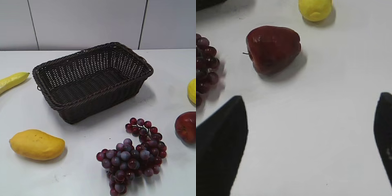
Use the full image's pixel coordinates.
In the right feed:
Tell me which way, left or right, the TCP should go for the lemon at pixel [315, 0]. right
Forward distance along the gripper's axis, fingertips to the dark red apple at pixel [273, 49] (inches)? 9.2
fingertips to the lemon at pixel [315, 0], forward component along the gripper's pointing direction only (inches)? 13.1
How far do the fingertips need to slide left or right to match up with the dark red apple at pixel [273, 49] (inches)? left by 2.0
